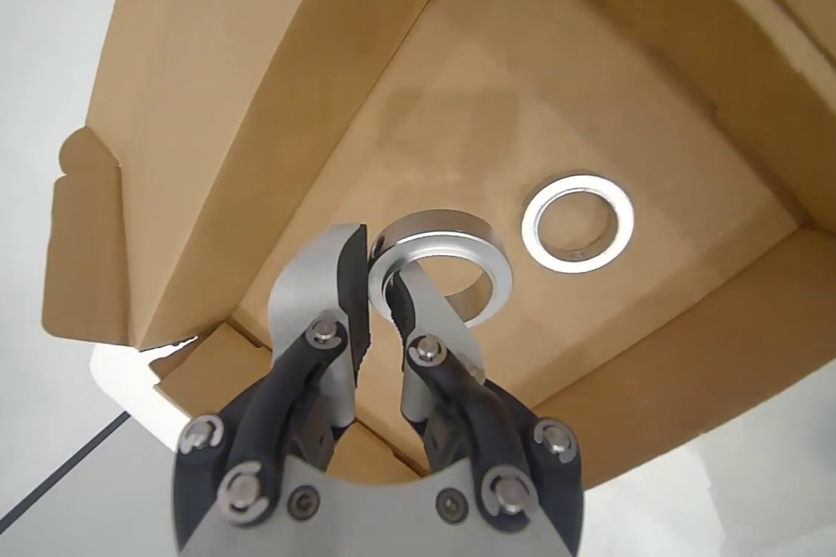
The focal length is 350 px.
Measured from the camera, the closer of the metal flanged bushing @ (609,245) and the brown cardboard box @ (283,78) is the brown cardboard box.
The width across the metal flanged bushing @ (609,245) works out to 5.0 cm.
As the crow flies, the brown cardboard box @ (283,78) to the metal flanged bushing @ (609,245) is 16.7 cm.
